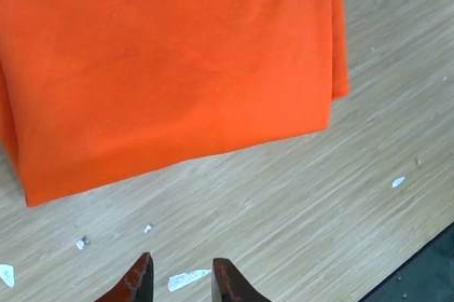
Prompt: How far is the orange cloth at (132, 60) laterally from where the fingertips are (inches)?
Response: left by 1.2 inches

Prompt: How far past the fingertips, in the pointing direction, is the orange cloth at (132, 60) (inches)?
Response: 5.0 inches

